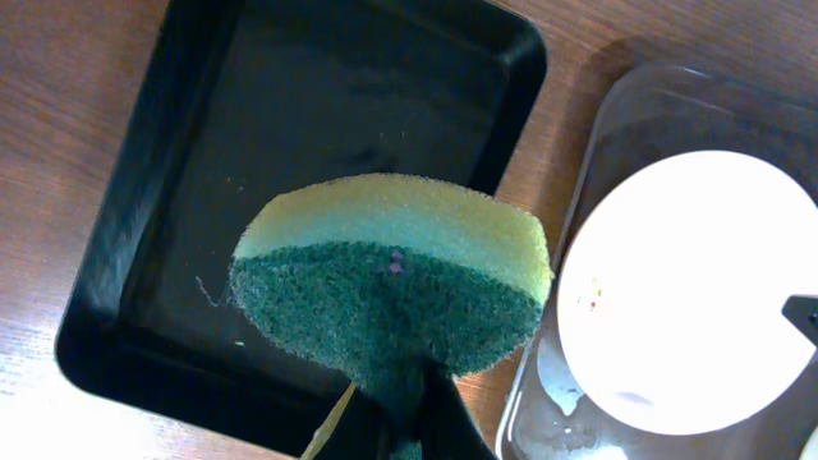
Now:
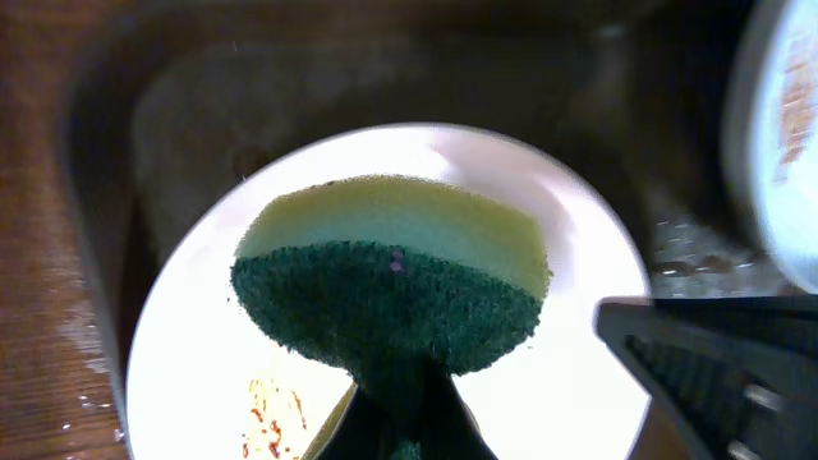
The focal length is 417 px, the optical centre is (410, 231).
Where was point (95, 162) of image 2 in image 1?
[585, 121]
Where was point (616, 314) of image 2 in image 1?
[807, 303]
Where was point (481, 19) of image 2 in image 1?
[785, 120]
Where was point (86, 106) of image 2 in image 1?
[593, 94]
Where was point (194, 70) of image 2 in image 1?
[647, 96]
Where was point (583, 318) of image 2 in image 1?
[779, 300]
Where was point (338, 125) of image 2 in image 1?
[696, 146]
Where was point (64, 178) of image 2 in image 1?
[565, 122]
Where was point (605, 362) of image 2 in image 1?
[784, 331]
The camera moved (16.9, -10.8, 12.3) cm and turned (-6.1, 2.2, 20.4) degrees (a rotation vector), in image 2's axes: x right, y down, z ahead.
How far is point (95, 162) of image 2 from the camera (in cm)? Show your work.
In image 1: (585, 121)
Lens distortion: small
Without the rotation = (585, 121) rotated by (6.1, -2.2, -20.4) degrees = (515, 21)
Disparity in x = 515 - 95 = 420 px
Pixels from centre = 515 - 410 = 105 px
Depth = (focal length * move right - pixels from centre * move ahead) / disparity = (417 * 16.9 - 105 * 12.3) / 420 = (7047.3 - 1291.5) / 420 = 5755.8 / 420 = 13.7 cm
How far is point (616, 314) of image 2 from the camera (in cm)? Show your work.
In image 1: (807, 303)
Lens distortion: small
Without the rotation = (807, 303) rotated by (6.1, -2.2, -20.4) degrees = (772, 122)
Disparity in y = 122 - 314 = -192 px
Pixels from centre = 122 - 231 = -109 px
Depth = (focal length * move down - pixels from centre * move ahead) / disparity = (417 * (-10.8) - (-109) * 12.3) / (-192) = (-4503.6 - (-1340.7)) / (-192) = -3162.9 / (-192) = 16.5 cm
